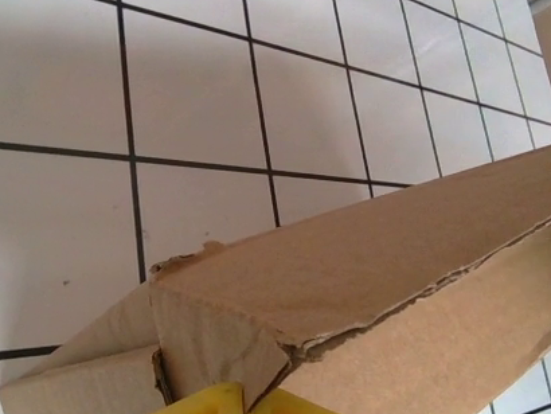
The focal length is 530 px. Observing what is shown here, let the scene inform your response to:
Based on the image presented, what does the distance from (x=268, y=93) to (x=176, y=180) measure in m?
0.11

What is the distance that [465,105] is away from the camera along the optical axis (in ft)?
1.82

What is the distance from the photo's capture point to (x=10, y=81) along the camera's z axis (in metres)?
0.26

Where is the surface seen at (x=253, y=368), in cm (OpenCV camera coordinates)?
(-0.4, 2.6, 8.6)

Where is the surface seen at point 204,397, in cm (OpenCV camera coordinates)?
(-1.1, 3.0, 8.4)

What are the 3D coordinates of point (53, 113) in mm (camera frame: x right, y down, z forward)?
(-117, -49, 272)

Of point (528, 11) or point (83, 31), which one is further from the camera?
point (528, 11)

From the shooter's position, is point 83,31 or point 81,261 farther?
point 83,31

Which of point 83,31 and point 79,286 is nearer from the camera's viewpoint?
point 79,286

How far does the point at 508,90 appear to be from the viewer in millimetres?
628

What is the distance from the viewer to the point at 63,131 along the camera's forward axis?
0.27 meters

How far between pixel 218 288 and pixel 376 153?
352mm

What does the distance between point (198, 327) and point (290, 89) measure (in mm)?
314

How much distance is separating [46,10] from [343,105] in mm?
231

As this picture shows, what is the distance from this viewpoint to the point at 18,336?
0.23 meters

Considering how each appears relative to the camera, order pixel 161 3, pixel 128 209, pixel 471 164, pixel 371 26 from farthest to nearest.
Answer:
pixel 471 164 → pixel 371 26 → pixel 161 3 → pixel 128 209

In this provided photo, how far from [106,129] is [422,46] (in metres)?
0.36

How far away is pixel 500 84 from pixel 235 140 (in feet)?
1.31

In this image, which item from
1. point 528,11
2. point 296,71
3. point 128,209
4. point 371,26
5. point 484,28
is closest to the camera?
point 128,209

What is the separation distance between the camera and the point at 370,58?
1.542ft

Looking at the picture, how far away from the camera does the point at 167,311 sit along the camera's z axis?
4.29 inches

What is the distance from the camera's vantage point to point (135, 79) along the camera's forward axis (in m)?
0.31

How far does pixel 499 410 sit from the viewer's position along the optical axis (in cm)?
44.7
